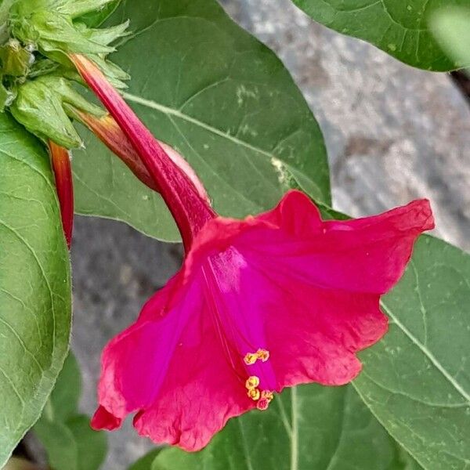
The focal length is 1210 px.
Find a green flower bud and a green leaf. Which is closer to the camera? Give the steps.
Green flower bud: at (51, 110), depth ≈ 9.5 cm
Green leaf: at (297, 436), depth ≈ 13.7 cm
Compare the depths: 9.5 < 13.7
Closer: green flower bud
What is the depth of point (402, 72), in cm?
16.7
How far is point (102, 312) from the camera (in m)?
0.18
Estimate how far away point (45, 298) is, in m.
0.09
